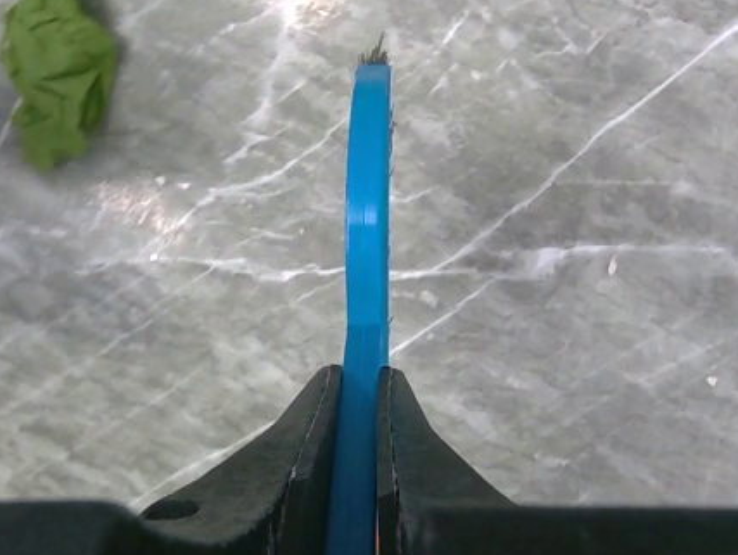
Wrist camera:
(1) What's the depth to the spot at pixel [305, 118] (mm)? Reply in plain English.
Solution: About 296 millimetres.
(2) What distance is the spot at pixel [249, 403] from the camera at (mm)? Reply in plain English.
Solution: Maybe 335 millimetres.
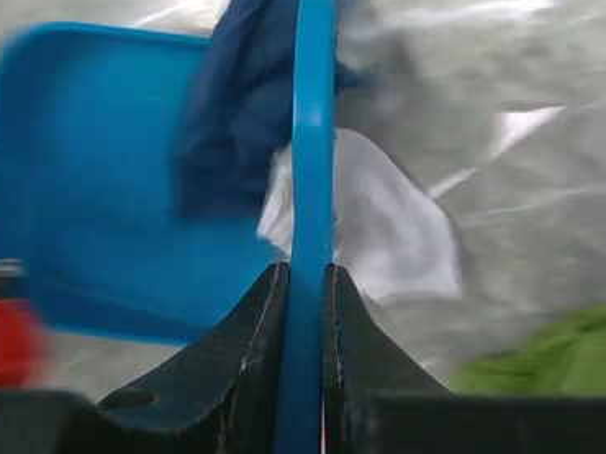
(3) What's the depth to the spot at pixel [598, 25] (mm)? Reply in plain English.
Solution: About 205 millimetres.
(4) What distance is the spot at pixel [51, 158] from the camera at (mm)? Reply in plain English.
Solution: Maybe 252 millimetres.
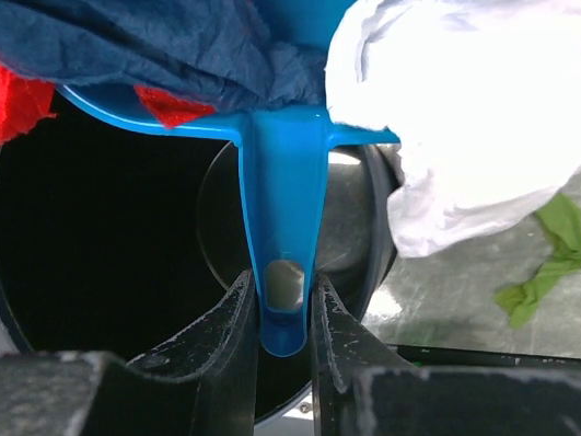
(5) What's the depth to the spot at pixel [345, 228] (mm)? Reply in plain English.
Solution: About 415 millimetres.
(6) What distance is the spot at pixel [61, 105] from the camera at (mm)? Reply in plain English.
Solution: Maybe 268 millimetres.
